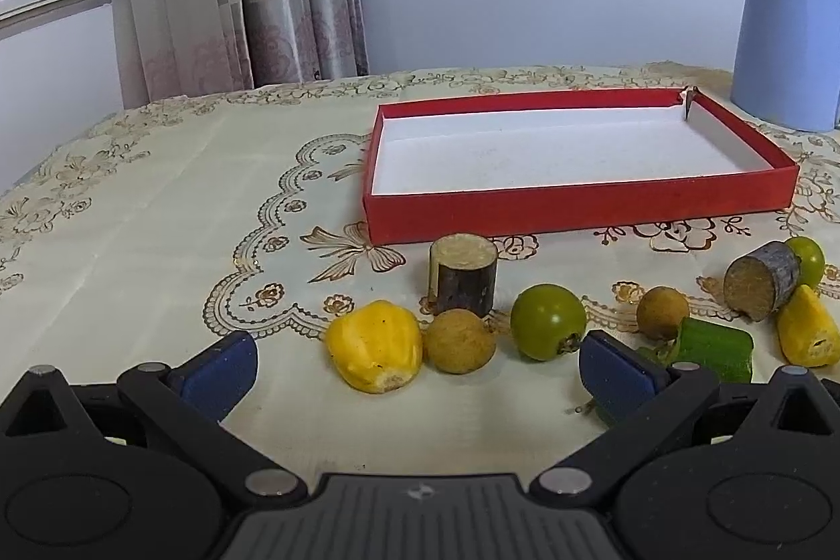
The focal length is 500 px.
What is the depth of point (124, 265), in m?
0.315
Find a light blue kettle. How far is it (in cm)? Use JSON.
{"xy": [793, 73], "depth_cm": 43.4}
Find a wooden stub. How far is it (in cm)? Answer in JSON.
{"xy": [760, 282], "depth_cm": 21.2}
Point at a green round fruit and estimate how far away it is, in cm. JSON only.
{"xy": [548, 318], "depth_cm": 21.2}
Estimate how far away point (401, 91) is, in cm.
59.3
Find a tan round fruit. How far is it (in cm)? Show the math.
Position in the image: (458, 342)
Endpoints: (434, 319), (481, 366)
Apparent span = sqrt((481 - 434)^2 + (366 - 319)^2) = 66 px
Actual span: about 3.0 cm
Distance from the camera = focal length * actual span / apparent span = 500 * 3.0 / 66 = 22.7 cm
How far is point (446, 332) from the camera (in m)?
0.215
